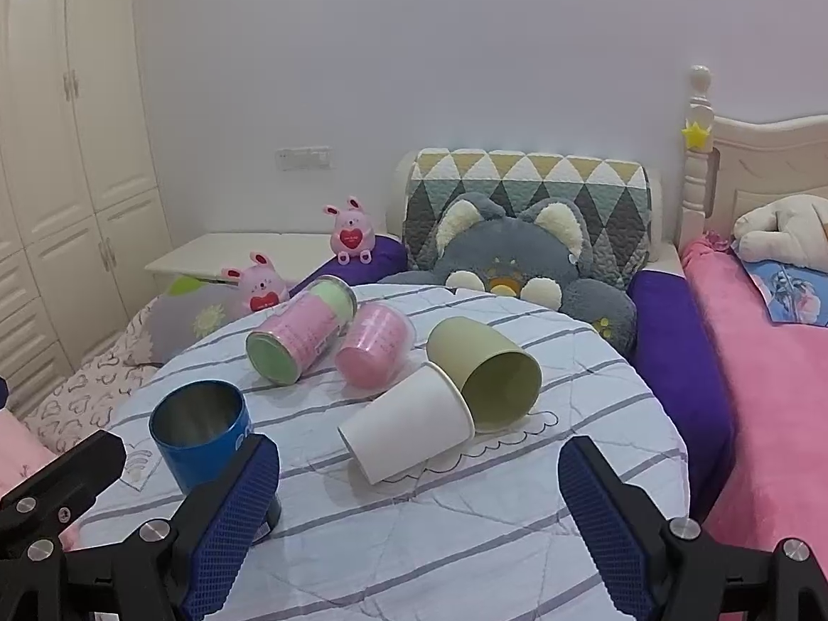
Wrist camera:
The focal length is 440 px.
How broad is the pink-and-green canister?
6.4cm
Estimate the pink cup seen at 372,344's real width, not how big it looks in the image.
6.1cm
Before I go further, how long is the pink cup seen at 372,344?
8.7cm
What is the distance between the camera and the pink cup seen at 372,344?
40.4cm
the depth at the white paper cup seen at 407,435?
30.1cm
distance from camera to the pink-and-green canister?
42.5cm
